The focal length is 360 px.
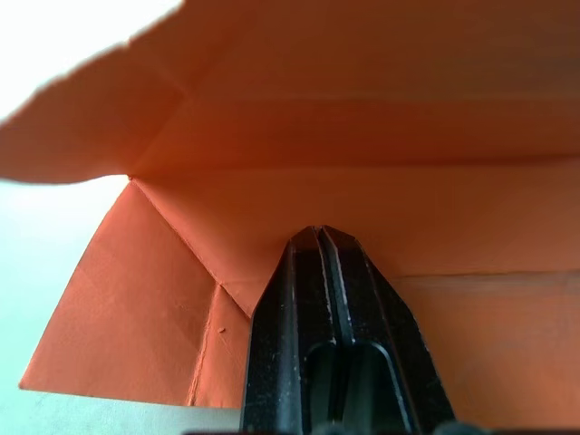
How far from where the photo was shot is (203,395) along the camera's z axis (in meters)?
0.08

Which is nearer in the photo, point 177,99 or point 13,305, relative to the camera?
point 177,99

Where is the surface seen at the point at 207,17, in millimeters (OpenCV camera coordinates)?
(-15, -37, 66)

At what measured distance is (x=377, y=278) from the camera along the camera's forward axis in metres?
0.07

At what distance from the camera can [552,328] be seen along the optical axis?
88 mm

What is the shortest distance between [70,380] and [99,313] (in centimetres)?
1.6

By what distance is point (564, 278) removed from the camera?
0.306 feet

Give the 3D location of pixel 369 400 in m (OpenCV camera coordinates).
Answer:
(0.013, 0.030, 0.058)

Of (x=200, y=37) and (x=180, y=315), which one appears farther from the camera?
(x=180, y=315)

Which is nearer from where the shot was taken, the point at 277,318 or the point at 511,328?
the point at 277,318

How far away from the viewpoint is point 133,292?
90mm

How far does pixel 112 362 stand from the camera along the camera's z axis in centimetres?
7.8

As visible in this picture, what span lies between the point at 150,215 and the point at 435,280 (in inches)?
3.21

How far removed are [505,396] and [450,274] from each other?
3.0 centimetres

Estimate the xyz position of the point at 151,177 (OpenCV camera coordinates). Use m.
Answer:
(-0.041, -0.012, 0.106)

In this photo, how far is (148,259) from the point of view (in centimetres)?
9.6

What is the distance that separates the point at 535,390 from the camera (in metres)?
0.08

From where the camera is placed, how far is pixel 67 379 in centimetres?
7.1

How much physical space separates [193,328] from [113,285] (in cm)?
2.3
